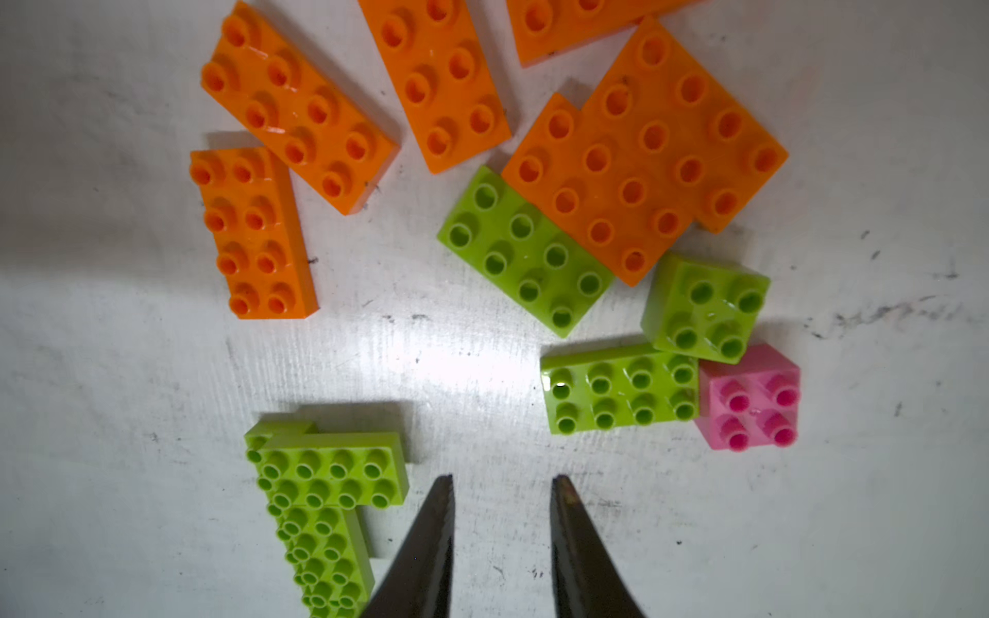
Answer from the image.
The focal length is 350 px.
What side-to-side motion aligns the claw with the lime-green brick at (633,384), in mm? 55 mm to the right
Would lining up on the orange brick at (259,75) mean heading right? No
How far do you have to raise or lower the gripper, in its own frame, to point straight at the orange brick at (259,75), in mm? 101 mm up
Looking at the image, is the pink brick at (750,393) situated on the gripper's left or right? Right
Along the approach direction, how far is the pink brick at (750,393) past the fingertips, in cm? 4.3 cm
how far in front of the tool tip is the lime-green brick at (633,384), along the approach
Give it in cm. 5.1 cm
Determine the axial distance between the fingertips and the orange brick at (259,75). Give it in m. 0.080 m
